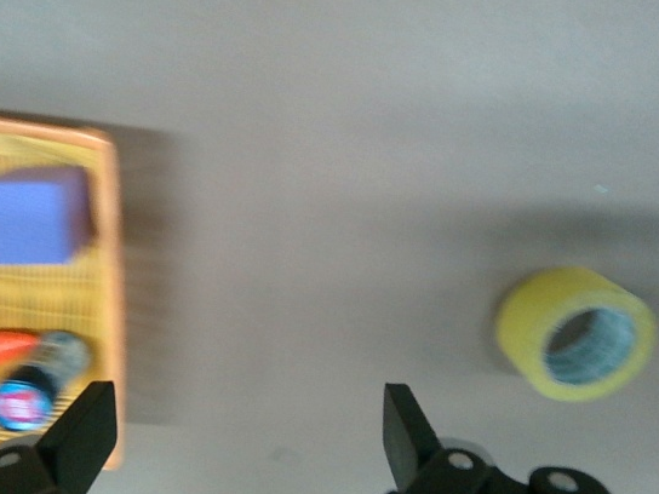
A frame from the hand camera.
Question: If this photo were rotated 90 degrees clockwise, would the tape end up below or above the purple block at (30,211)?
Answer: below

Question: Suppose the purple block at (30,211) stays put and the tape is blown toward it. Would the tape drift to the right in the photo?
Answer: no

